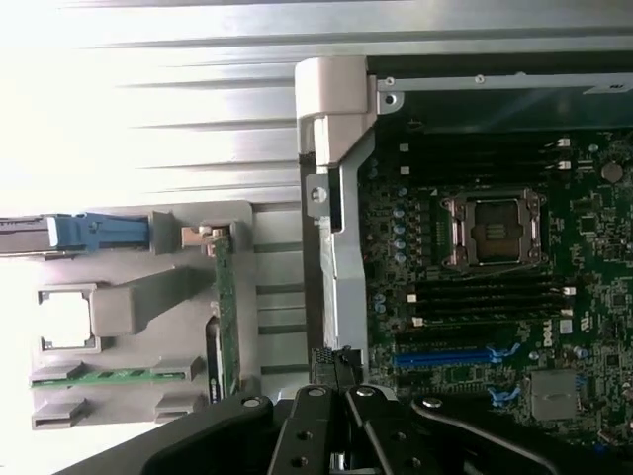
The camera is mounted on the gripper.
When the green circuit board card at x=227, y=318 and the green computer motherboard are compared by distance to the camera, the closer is the green circuit board card.
